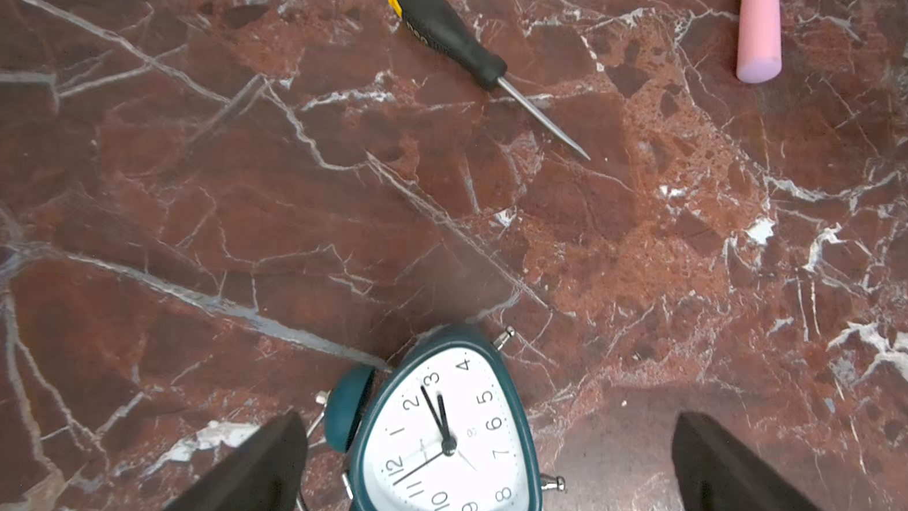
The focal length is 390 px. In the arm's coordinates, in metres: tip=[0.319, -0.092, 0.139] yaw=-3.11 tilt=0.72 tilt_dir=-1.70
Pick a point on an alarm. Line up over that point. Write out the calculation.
Alarm: at (445, 446)
Going straight down, the gripper lands at: (464, 382)
Error right in the image: about -0.008 m
Error up in the image: about -0.025 m
Image right, in the arm's axes = (cos(yaw), sin(yaw)) = (cos(-3.11), sin(-3.11)) = (-1.000, -0.032)
Image up, in the arm's axes = (-sin(yaw), cos(yaw)) = (0.032, -1.000)
Move = error right * image right + error up * image up = -0.008 * (-1.000, -0.032) + (-0.025) * (0.032, -1.000) = (0.007, 0.025) m
Goal = tip + move = (0.319, -0.092) + (0.007, 0.025) = (0.326, -0.067) m
Length of the move = sqrt(0.007^2 + 0.025^2) = 0.026 m
Lined up already (within 0.02 m)? 0.026 >= 0.02, so no
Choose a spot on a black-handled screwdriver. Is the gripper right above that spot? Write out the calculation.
Black-handled screwdriver: at (445, 29)
Going straight down, the gripper lands at: (464, 382)
Error right in the image: about -0.011 m
Error up in the image: about 0.184 m
Image right, in the arm's axes = (cos(yaw), sin(yaw)) = (cos(-3.11), sin(-3.11)) = (-1.000, -0.032)
Image up, in the arm's axes = (-sin(yaw), cos(yaw)) = (0.032, -1.000)
Move = error right * image right + error up * image up = -0.011 * (-1.000, -0.032) + 0.184 * (0.032, -1.000) = (0.017, -0.184) m
Goal = tip + move = (0.319, -0.092) + (0.017, -0.184) = (0.336, -0.276) m
Length of the move = sqrt(0.017^2 + (-0.184)^2) = 0.185 m
Lined up (within 0.02 m)? 0.185 >= 0.02, so no
